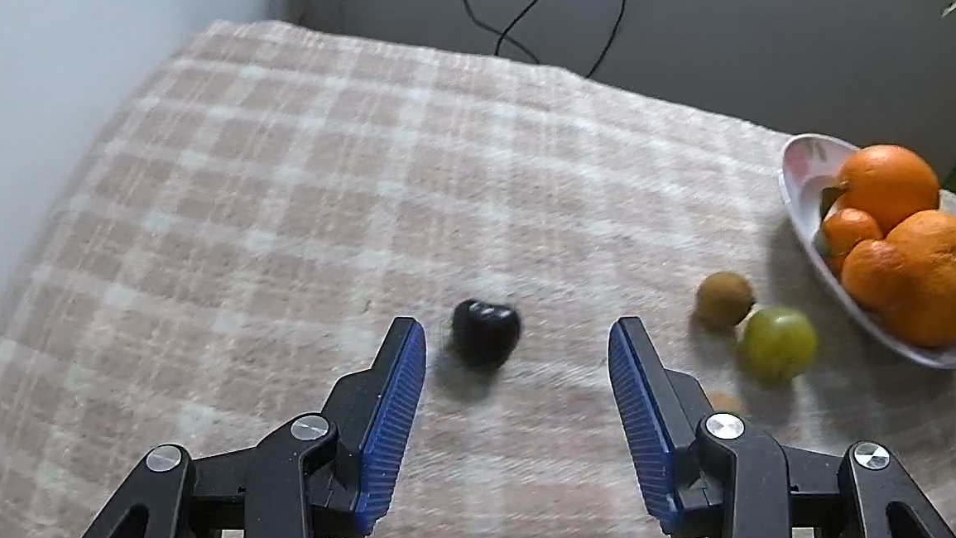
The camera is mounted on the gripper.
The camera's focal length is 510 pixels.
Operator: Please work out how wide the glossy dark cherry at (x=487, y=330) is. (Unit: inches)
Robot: Approximately 0.9 inches.
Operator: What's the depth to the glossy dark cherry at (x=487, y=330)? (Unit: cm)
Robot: Roughly 16.9 centimetres from the viewpoint.
